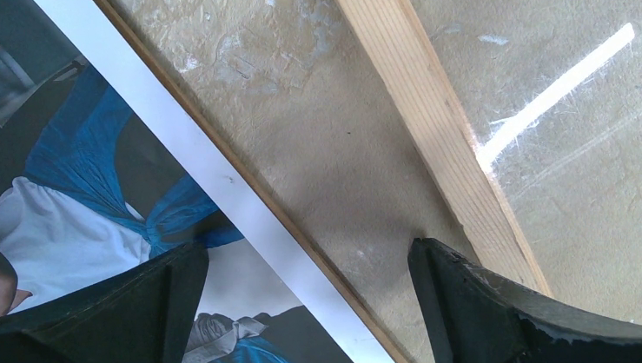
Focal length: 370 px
### Tell me the distance from the camera to the point at column 565, row 322.
(A) 7cm
(B) 2cm
(C) 4cm
(D) 11cm
A

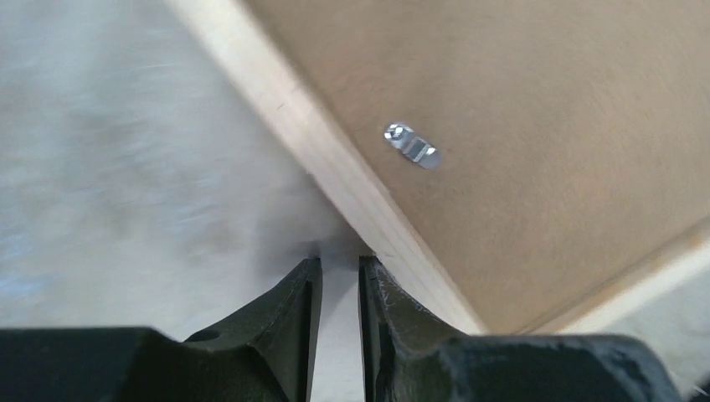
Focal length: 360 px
### Tell me the distance from the camera to the point at column 74, row 20.
(A) 16cm
(B) 11cm
B

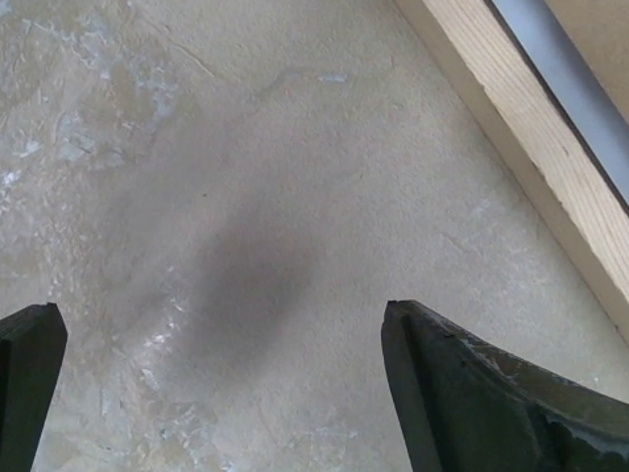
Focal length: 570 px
### Tell me the distance from the camera to the point at column 600, row 74.
(A) 28cm
(B) 19cm
B

